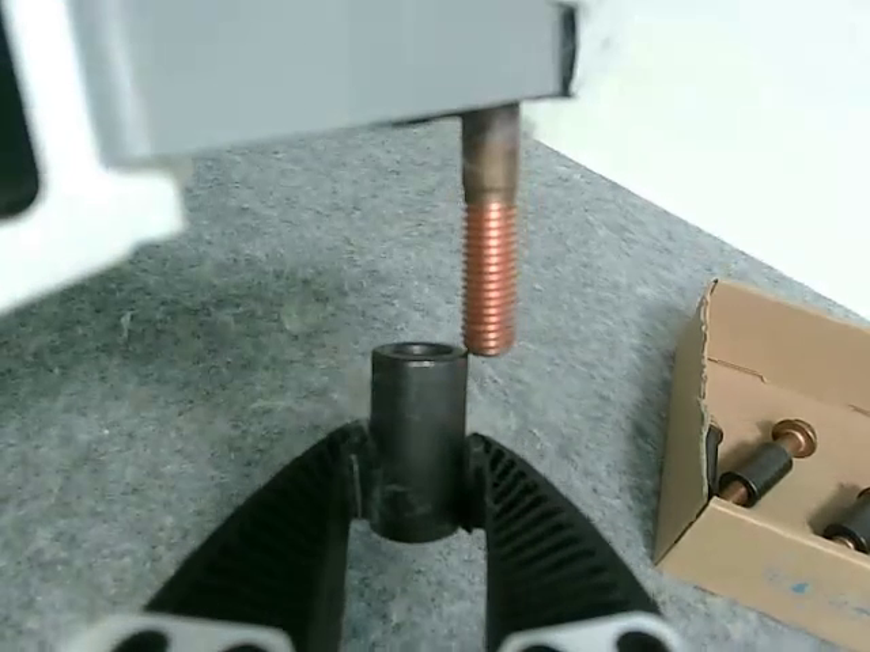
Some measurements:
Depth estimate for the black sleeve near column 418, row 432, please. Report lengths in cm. 11.1 centimetres.
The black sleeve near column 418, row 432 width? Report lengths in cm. 1.8 centimetres.
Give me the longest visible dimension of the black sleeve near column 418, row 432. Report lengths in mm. 37 millimetres.
